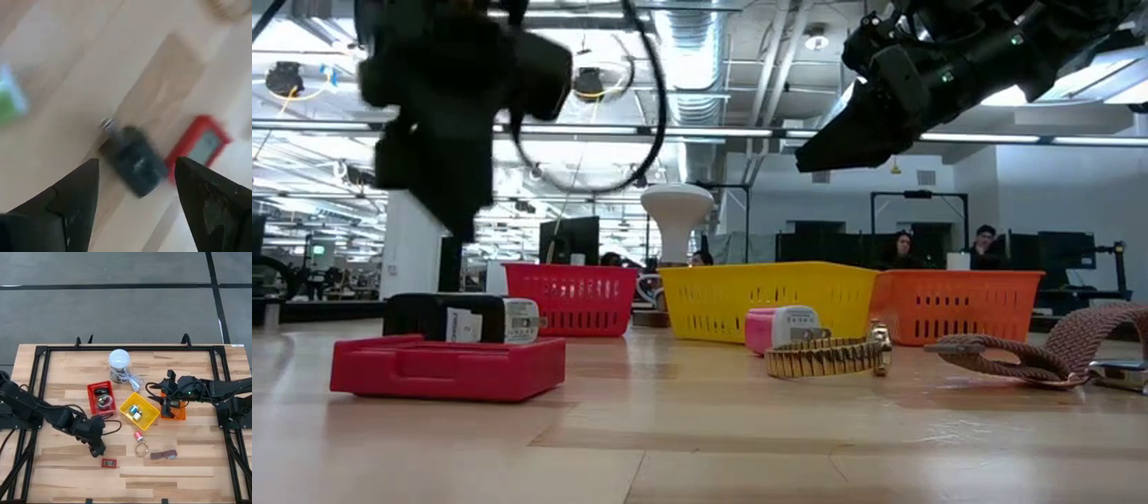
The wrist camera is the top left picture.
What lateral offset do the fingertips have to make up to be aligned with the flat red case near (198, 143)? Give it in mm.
right: 56
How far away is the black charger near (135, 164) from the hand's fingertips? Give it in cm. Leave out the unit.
3.9
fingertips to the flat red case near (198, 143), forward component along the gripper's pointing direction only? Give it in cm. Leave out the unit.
7.8
